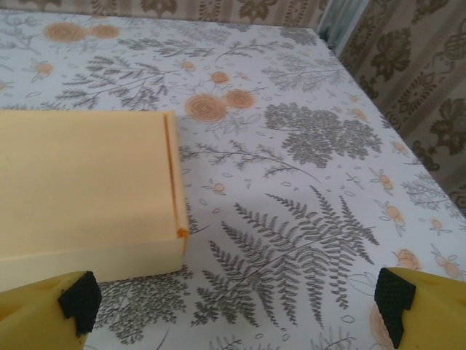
Relative to the gripper, how far over to the left or right is the tan box at (92,196)? (Unit: cm)
left: 7.9
Project the fingertip-to-tan box at (92,196) vector onto the approach axis: how long is it? (Unit: cm) Just the number.
6.8
